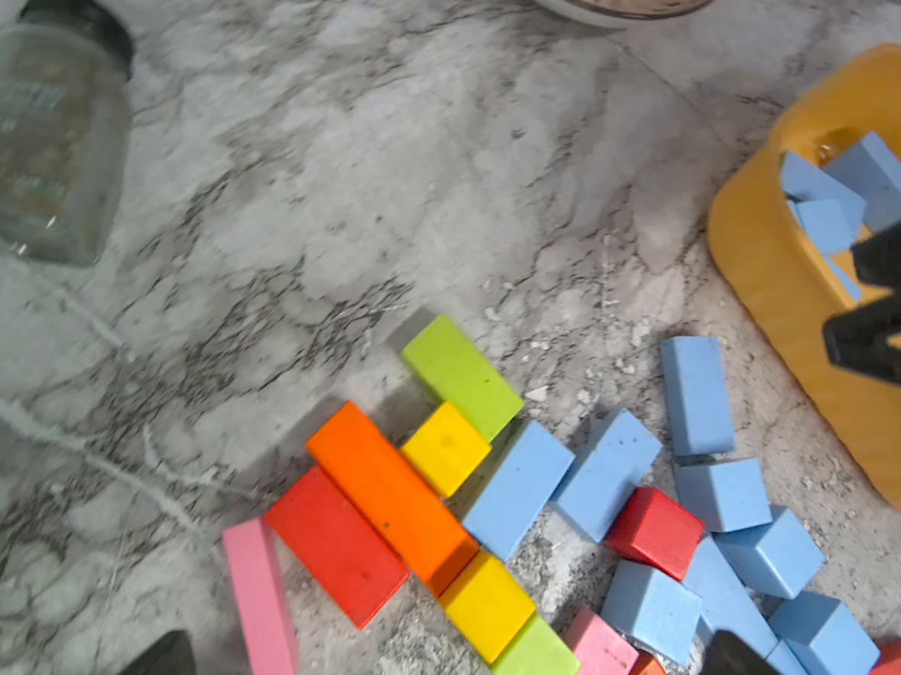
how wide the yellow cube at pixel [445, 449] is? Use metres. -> 0.030
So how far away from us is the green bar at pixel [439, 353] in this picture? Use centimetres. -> 24.4
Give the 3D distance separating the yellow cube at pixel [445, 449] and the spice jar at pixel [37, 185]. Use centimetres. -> 19.0
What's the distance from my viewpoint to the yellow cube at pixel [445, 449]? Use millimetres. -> 223
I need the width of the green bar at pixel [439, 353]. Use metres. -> 0.028
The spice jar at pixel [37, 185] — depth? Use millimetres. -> 200
